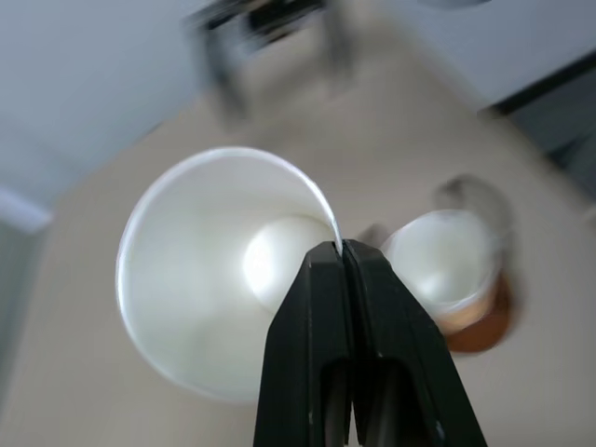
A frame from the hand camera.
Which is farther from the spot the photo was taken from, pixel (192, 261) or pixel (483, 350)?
Pixel (483, 350).
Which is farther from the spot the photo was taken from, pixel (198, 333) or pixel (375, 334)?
Pixel (198, 333).
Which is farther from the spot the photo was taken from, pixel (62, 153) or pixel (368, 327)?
Pixel (62, 153).
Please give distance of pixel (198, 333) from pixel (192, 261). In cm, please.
Around 2.8 centimeters.
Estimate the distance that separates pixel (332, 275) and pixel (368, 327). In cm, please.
Around 1.3 centimeters.
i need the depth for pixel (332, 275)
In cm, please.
Around 7.3 centimeters.
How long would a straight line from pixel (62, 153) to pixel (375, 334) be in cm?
Around 100.3 centimeters.
